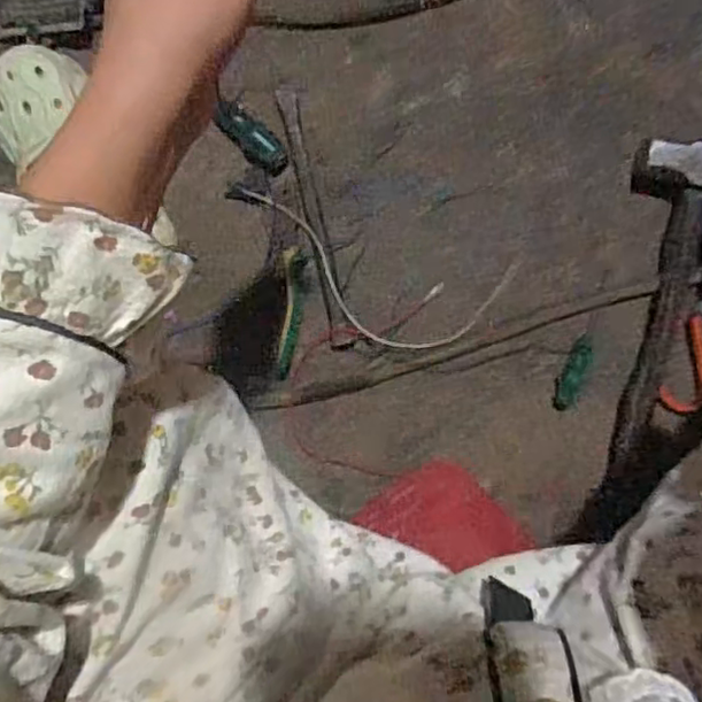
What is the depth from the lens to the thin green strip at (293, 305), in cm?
74.7
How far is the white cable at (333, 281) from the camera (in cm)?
73.6
